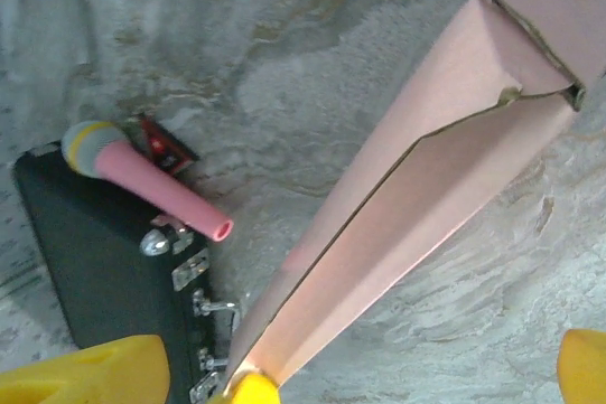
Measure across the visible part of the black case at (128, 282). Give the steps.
Actual size ≈ 24.5 cm
Edge pixels: (24, 203), (213, 346)
Size in pixels = sqrt((213 - 24)^2 + (346 - 203)^2) = 237 px
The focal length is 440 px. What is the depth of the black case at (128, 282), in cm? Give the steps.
Depth = focal length * actual size / size in pixels = 440 * 24.5 / 237 = 45.5 cm
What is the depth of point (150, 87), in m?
0.37
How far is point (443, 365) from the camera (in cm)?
34.5
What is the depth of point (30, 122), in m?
0.50
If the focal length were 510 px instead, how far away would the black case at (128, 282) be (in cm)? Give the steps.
Depth = focal length * actual size / size in pixels = 510 * 24.5 / 237 = 52.7 cm
